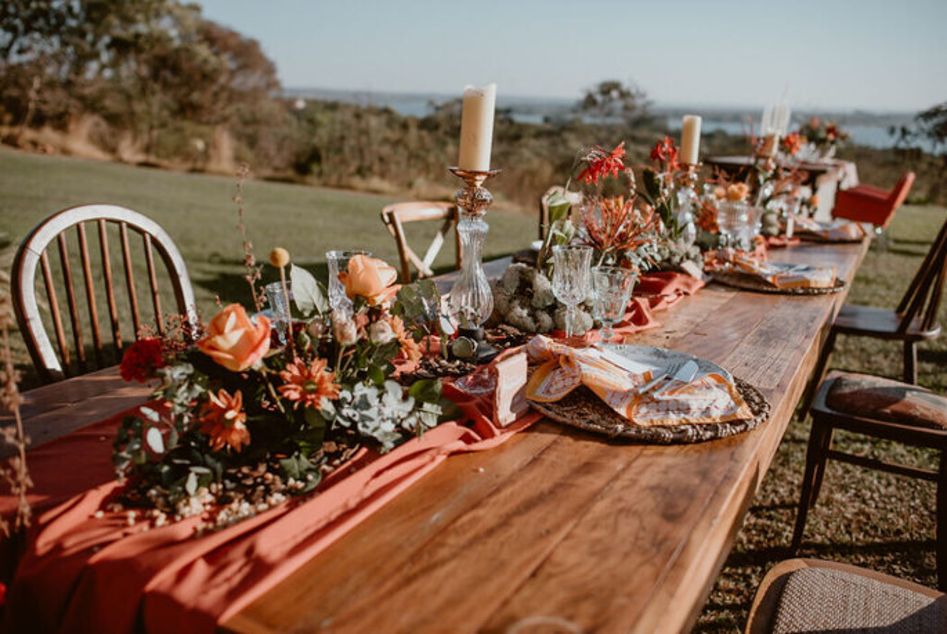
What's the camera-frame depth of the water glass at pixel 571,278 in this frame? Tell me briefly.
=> Roughly 1.45 meters from the viewpoint.
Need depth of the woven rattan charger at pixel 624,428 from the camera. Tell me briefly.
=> Looks like 1.17 meters.
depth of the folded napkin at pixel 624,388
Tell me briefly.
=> Somewhere near 1.23 meters.
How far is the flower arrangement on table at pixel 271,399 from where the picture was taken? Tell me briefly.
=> About 1.04 meters from the camera.
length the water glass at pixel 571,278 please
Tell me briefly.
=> About 0.16 meters.
